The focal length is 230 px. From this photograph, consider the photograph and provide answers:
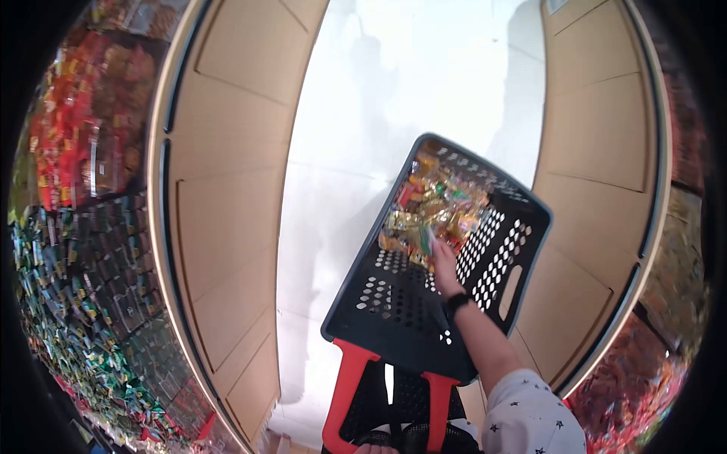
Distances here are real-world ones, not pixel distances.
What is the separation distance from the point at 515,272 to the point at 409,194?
464mm

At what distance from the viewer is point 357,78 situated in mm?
831

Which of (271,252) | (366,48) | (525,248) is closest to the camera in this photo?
(525,248)

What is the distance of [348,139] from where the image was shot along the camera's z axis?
906mm

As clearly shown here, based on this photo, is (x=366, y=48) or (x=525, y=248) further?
(x=366, y=48)

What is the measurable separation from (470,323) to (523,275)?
194mm

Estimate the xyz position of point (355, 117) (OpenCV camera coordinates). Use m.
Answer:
(-0.035, -0.458, 0.878)

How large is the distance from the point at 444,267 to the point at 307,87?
91.5cm

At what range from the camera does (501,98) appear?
768mm

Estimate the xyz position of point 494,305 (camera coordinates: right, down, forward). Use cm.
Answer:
(33.3, 19.4, 50.5)

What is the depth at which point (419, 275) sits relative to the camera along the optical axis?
77.3cm

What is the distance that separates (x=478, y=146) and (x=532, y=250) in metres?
0.580

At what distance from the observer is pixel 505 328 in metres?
0.421

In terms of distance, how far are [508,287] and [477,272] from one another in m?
0.180

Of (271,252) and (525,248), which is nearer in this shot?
(525,248)

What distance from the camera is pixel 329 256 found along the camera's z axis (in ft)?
3.458

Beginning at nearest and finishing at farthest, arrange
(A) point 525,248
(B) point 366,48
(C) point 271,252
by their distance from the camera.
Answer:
(A) point 525,248 < (B) point 366,48 < (C) point 271,252

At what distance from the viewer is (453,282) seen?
0.455 meters

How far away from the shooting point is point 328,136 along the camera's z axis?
91.8 centimetres

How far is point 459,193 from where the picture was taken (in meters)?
0.737

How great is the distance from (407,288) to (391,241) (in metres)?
0.229

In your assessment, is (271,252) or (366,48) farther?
(271,252)

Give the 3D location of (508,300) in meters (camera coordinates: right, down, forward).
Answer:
(0.338, 0.167, 0.454)
